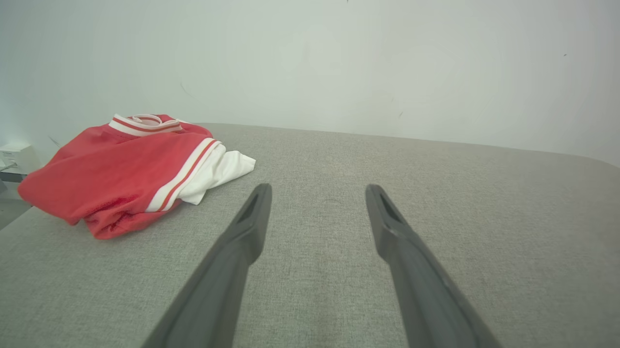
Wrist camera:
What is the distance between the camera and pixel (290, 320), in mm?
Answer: 177 mm
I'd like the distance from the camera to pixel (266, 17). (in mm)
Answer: 527 mm
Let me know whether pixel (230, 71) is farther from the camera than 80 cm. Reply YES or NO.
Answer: NO
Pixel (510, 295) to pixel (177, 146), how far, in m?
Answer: 0.370 m
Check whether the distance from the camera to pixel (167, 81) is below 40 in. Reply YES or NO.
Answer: YES
